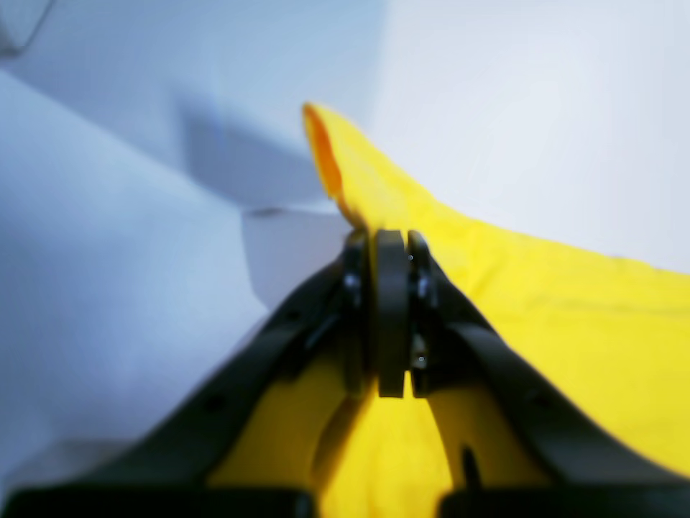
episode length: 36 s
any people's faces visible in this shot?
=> no, none visible
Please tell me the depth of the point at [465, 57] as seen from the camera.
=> Approximately 236 mm
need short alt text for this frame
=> A black gripper holding up a bright yellow piece of fabric against a pale background.
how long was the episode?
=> 36 s
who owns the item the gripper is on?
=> Can't tell who owns it from the photo.
